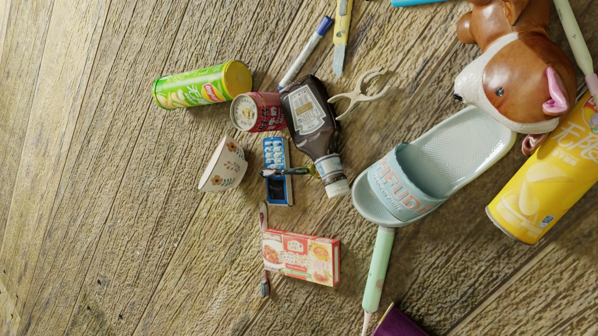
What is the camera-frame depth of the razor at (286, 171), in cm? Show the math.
Opposite edges: (260, 170), (317, 171)
Actual size parallel to the image plane ≈ 9.5 cm
Size in the image = sqrt((317 - 260)^2 + (171 - 170)^2) = 57 px
Focal length ≈ 430 px
Distance from the camera = focal length * actual size / size in the image = 430 * 9.5 / 57 = 71.7 cm
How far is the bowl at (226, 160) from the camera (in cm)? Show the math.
Opposite edges: (232, 137), (204, 191)
Actual size parallel to the image plane ≈ 11.3 cm
Size in the image = sqrt((232 - 204)^2 + (191 - 137)^2) = 61 px
Distance from the camera = focal length * actual size / size in the image = 430 * 11.3 / 61 = 79.7 cm
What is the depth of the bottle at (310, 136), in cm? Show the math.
Opposite edges: (297, 79), (339, 197)
Actual size parallel to the image plane ≈ 19.7 cm
Size in the image = sqrt((339 - 297)^2 + (197 - 79)^2) = 125 px
Distance from the camera = focal length * actual size / size in the image = 430 * 19.7 / 125 = 67.8 cm
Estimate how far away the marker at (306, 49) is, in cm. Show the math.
Opposite edges: (330, 17), (279, 90)
Actual size parallel to the image plane ≈ 14.6 cm
Size in the image = sqrt((330 - 279)^2 + (90 - 17)^2) = 89 px
Distance from the camera = focal length * actual size / size in the image = 430 * 14.6 / 89 = 70.5 cm
